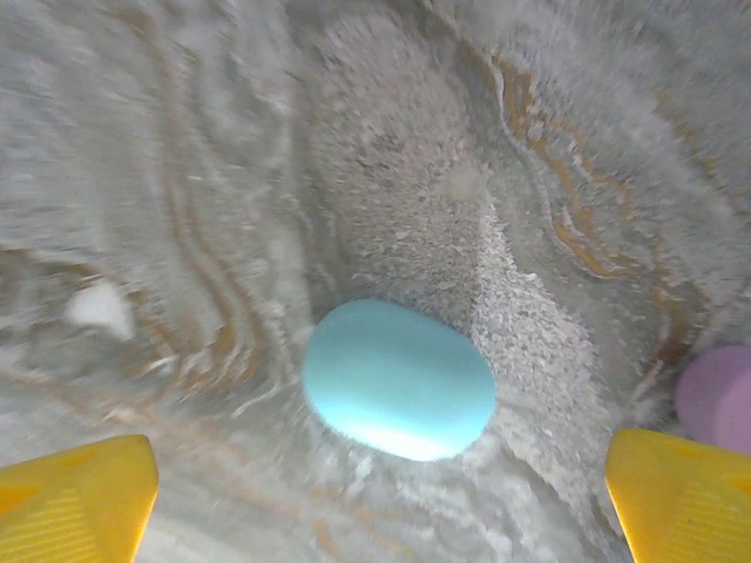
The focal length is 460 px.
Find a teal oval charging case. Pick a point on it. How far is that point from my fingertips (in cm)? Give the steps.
Where the fingertips would meet: at (382, 455), depth ≈ 9.3 cm
Teal oval charging case: at (399, 378), depth ≈ 13.3 cm
Ahead = object depth - fingertip depth = 13.3 - 9.3 = 4.0 cm
Right of the fingertips ≈ 0.5 cm
Down from the fingertips ≈ -0.8 cm
Straight-line distance = sqrt(ahead^2 + right^2 + down^2) = sqrt(4.0^2 + 0.5^2 + (-0.8)^2) = 4.1 cm
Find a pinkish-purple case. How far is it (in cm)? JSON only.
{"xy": [718, 397], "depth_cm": 14.4}
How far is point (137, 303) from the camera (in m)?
0.152
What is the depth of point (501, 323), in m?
0.160
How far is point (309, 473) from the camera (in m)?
0.164
